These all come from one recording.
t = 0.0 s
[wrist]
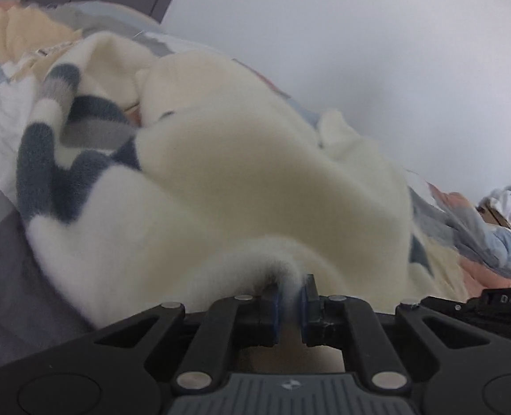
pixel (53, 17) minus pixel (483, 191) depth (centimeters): -72.9
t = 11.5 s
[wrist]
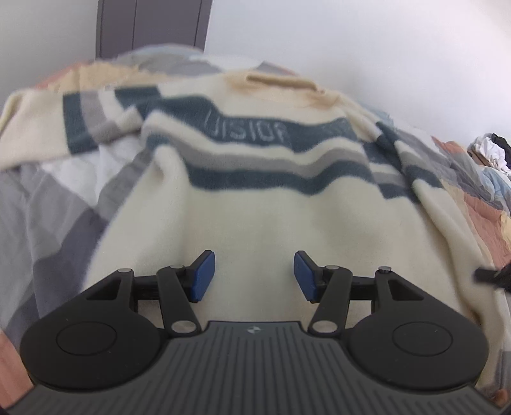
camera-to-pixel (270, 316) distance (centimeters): 15.2
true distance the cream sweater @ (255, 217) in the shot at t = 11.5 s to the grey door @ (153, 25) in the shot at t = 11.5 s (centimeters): 157.4
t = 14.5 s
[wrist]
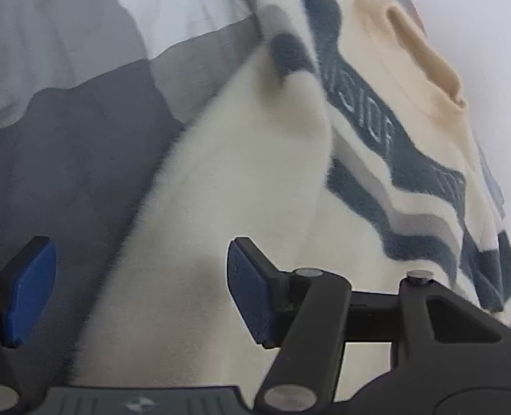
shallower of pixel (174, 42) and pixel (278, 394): pixel (278, 394)
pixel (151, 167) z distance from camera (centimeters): 23.7
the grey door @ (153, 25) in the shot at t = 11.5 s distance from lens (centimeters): 109.0
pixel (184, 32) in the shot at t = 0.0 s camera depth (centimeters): 129.8
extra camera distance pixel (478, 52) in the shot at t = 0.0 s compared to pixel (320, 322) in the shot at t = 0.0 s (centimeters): 94.3
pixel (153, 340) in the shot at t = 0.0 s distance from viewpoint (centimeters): 7.6
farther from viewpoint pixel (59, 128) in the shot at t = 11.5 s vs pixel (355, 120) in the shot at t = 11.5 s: pixel (355, 120) in the shot at t = 11.5 s
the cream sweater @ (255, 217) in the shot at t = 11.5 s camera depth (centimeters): 21.2
